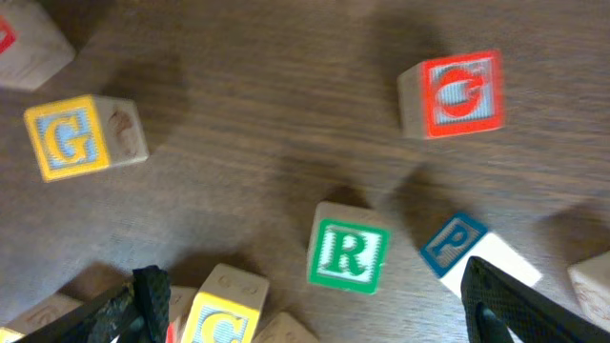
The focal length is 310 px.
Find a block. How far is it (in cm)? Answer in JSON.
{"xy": [450, 87], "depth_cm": 11.8}
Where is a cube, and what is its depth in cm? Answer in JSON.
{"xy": [350, 232], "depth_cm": 13.0}
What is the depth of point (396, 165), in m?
0.15
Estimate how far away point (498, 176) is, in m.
0.15
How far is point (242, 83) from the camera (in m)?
0.15
